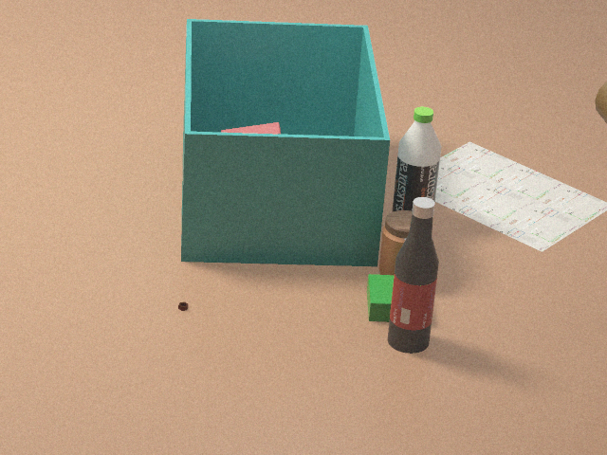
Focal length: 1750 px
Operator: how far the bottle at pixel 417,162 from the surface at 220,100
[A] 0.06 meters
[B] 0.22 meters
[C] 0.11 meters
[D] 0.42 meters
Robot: D
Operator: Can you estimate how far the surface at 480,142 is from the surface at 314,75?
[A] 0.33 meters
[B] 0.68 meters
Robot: A
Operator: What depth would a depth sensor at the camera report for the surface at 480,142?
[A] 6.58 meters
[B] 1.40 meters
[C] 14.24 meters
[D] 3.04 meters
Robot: D
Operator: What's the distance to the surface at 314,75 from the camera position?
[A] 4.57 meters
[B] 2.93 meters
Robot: B
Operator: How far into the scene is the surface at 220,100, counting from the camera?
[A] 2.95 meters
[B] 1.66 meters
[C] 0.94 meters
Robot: A
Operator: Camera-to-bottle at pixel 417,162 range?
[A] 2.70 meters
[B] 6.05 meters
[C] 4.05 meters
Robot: A
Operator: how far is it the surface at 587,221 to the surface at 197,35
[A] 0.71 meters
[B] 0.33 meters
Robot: A
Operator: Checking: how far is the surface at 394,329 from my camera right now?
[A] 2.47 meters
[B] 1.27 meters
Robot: A
